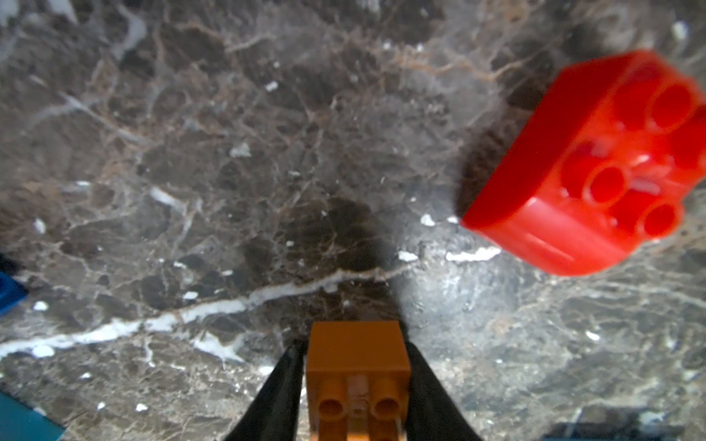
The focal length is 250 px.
> Going by depth from the camera, is the orange brick @ (357,355) the nearer one relative to the red brick @ (588,168)? Answer in JSON.
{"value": false}
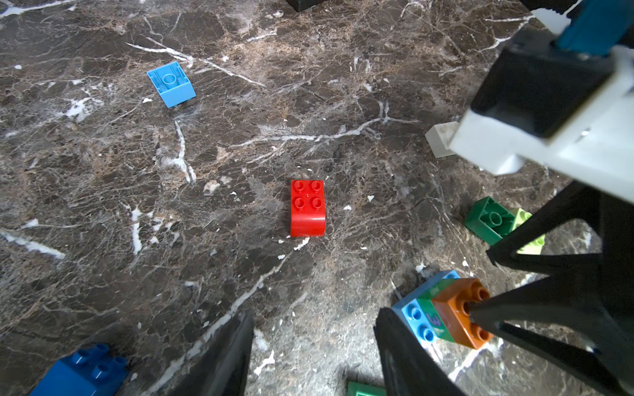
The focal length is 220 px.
> Going by depth from the camera, is the red brick @ (308,207) the nearer one relative to the surface at (320,91)? Answer in JSON.
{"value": true}
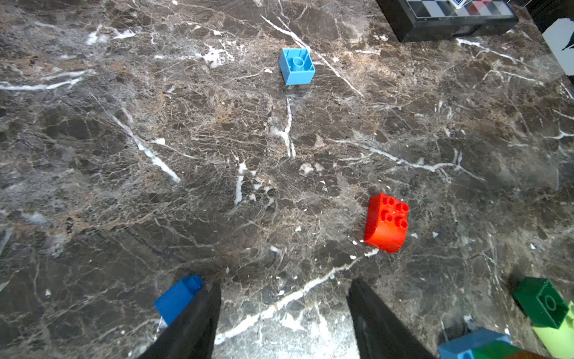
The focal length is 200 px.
> Going by depth from the camera, is the surface at (135,229) the nearer one relative to the light blue brick @ (297,65)? Answer in JSON.
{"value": true}
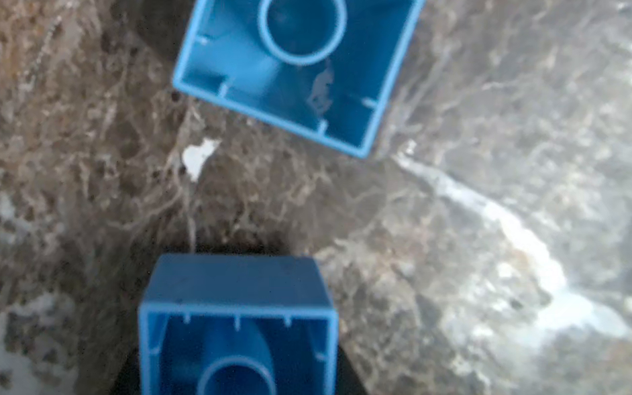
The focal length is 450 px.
> Going by depth from the camera, is the surface at (425,279) the nearer one relative to the blue oblong lego brick @ (235,387)? Answer in JSON.
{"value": false}
